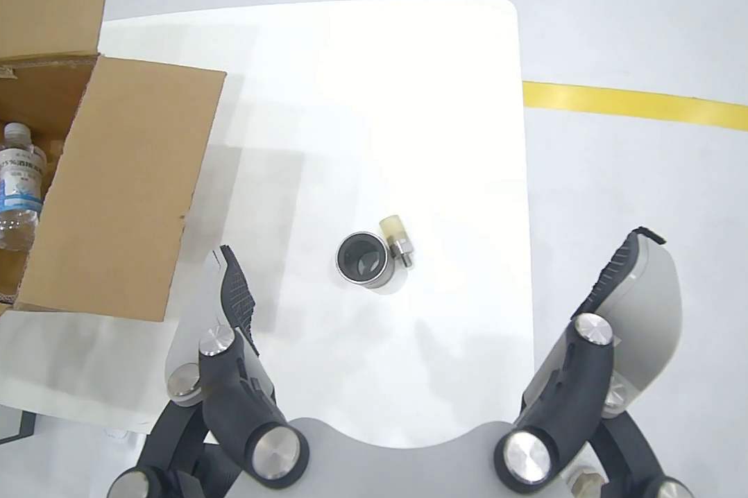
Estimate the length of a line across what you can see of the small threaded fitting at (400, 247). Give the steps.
Actual size ≈ 6.1 cm
Edges: (387, 217), (410, 267)
Size in the image = √((410 - 387)² + (267 - 217)²) = 55 px
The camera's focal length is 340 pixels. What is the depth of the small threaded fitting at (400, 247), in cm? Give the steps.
Depth = focal length · actual size / size in the image = 340 · 6.1 / 55 = 37.7 cm
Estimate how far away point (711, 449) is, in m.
0.791
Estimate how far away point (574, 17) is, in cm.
120.1
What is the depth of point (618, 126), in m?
1.092
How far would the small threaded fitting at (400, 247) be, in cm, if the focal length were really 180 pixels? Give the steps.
Depth = focal length · actual size / size in the image = 180 · 6.1 / 55 = 20.0 cm
